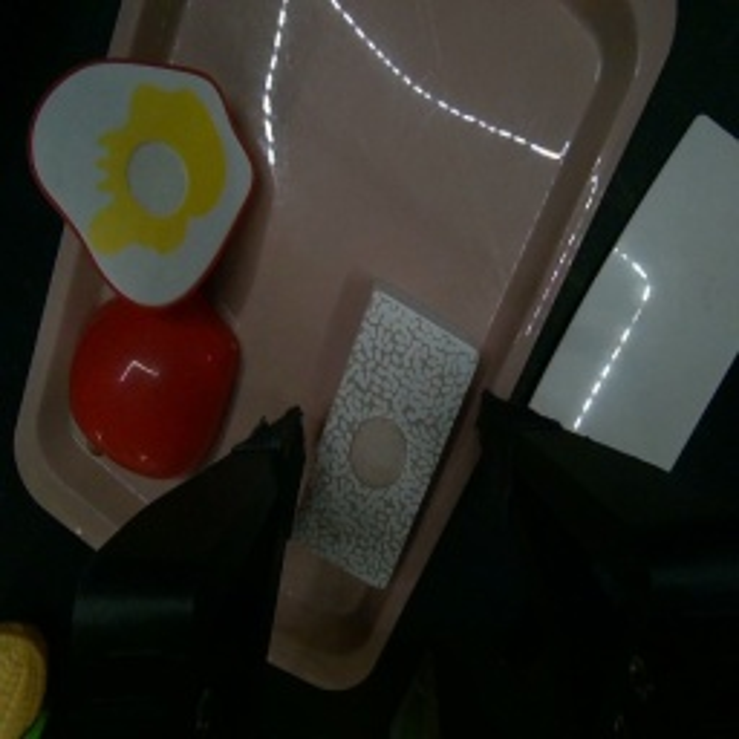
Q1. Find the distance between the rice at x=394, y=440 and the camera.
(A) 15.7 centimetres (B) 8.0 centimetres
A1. (A) 15.7 centimetres

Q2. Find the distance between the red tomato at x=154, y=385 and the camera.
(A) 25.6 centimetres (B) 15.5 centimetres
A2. (B) 15.5 centimetres

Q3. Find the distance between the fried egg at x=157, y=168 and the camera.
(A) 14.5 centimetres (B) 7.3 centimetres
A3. (A) 14.5 centimetres

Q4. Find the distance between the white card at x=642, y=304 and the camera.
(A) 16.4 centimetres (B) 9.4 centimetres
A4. (A) 16.4 centimetres

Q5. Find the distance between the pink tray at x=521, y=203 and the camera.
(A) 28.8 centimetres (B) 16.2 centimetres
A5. (B) 16.2 centimetres

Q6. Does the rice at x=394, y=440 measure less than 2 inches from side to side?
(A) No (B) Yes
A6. (B) Yes

